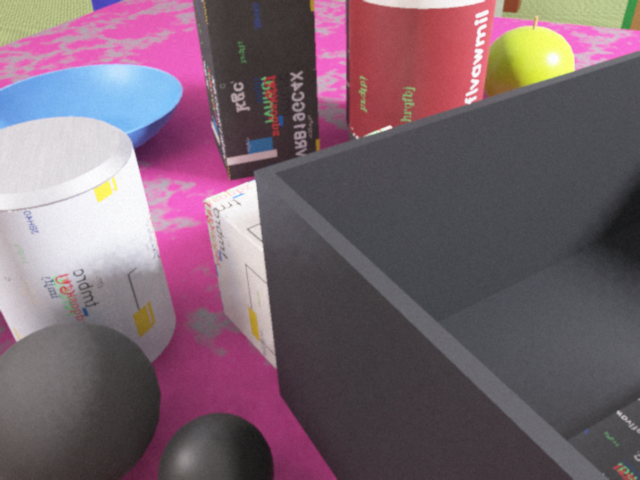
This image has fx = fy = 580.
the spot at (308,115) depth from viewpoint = 41.7cm
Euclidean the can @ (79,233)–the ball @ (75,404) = 6.5cm
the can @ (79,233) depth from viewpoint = 22.5cm
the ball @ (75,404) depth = 19.8cm
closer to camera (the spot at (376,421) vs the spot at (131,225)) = the spot at (376,421)
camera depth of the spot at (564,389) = 26.4cm
